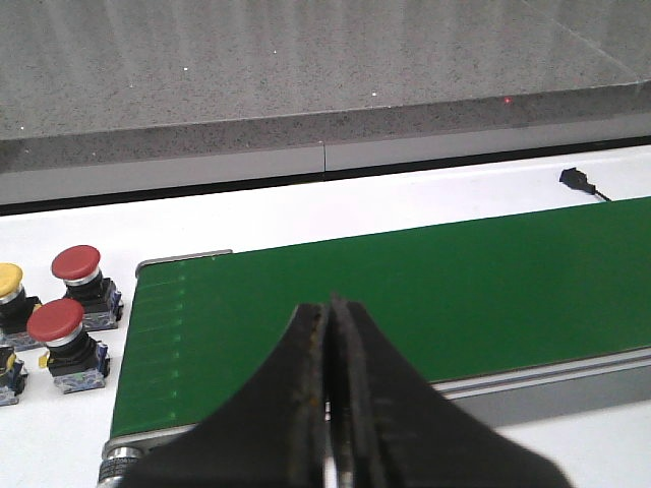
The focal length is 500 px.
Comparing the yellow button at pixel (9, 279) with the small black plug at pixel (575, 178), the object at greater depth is the small black plug.
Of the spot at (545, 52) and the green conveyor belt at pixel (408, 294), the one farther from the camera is the spot at (545, 52).
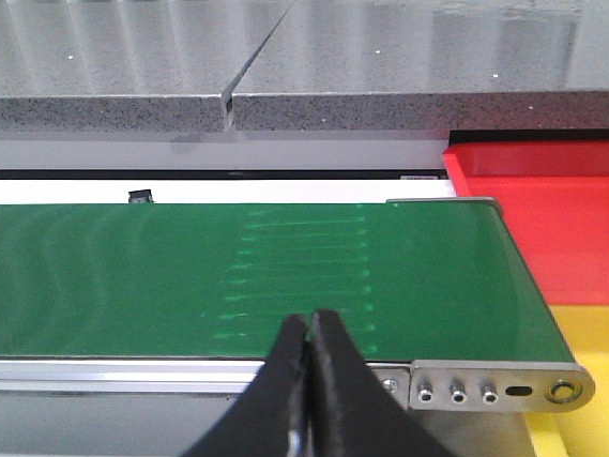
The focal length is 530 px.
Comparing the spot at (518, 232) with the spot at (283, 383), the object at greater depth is the spot at (518, 232).
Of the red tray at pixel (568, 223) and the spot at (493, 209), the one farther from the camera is the red tray at pixel (568, 223).
